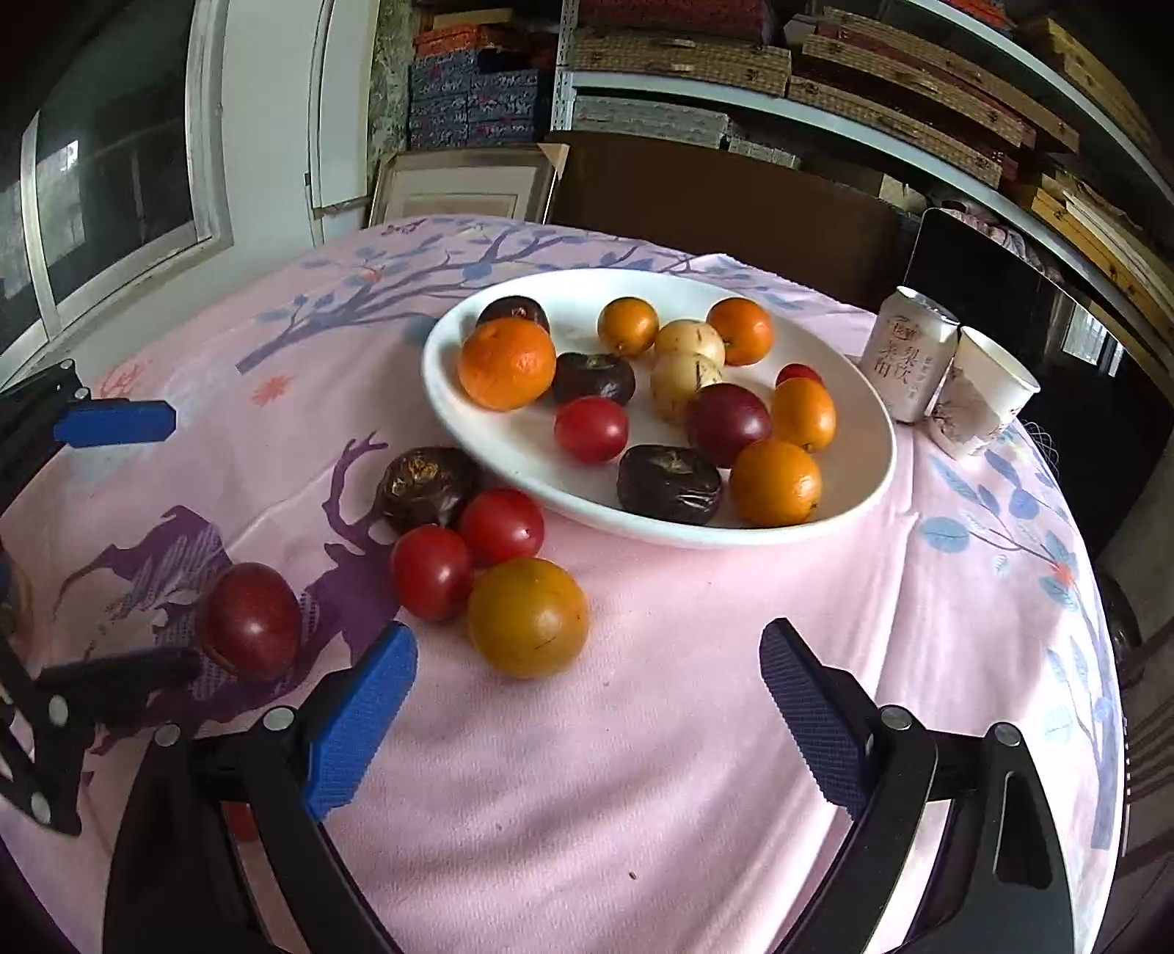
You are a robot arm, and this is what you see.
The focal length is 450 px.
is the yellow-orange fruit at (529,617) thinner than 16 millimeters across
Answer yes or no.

no

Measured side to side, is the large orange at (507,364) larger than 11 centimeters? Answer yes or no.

no

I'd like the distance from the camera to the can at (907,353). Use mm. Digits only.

241

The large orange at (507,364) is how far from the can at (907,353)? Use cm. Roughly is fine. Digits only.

26

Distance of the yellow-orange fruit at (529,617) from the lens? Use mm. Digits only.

122

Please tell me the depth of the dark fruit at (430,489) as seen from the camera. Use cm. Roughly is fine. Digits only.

16

